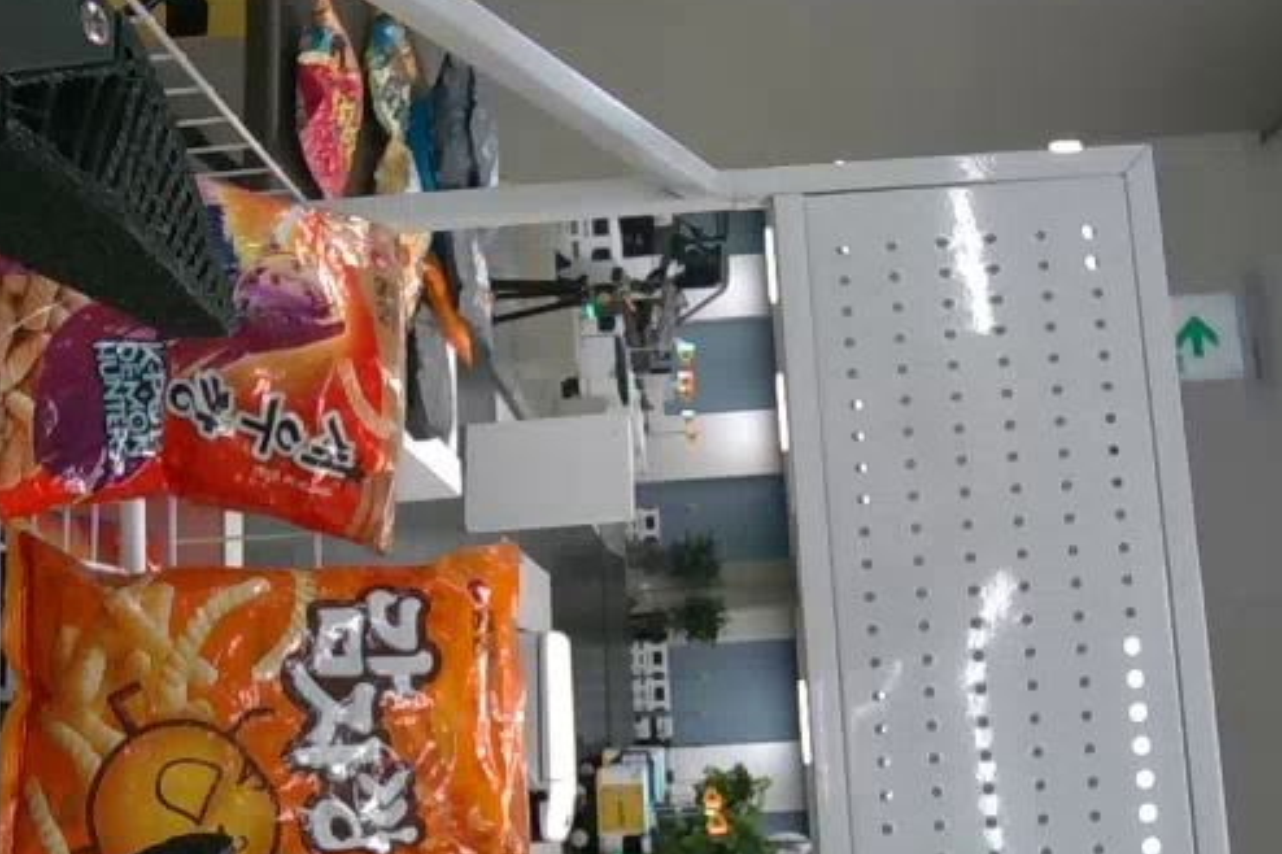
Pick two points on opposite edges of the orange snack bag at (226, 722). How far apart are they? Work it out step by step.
True span ~ 22.2 cm
Endpoints: (6, 722), (522, 722)
Span in the image = 522 - 6 = 516 px
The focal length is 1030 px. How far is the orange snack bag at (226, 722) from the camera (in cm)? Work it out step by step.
Distance = focal length * true span / span in the image = 1030 * 22.2 / 516 = 44.3 cm
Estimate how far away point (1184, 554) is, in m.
0.489
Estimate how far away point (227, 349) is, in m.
0.453
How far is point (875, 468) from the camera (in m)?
0.505
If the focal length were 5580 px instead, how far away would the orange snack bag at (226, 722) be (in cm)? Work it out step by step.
Distance = focal length * true span / span in the image = 5580 * 22.2 / 516 = 240.1 cm
